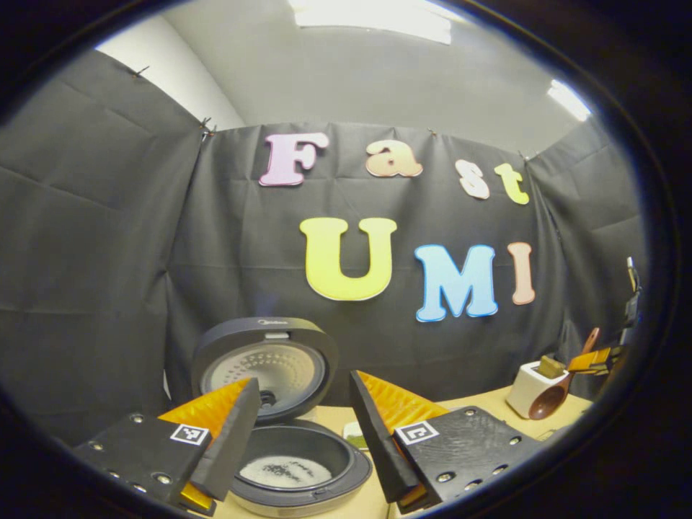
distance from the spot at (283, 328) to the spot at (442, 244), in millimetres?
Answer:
That's roughly 754mm.
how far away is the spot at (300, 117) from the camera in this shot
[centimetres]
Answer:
229.5cm.
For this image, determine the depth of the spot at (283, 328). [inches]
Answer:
Around 11.1in.
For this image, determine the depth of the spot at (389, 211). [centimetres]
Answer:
Maybe 87.3cm.
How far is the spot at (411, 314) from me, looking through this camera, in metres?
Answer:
Roughly 0.781m.
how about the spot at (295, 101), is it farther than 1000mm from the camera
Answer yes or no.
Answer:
Yes
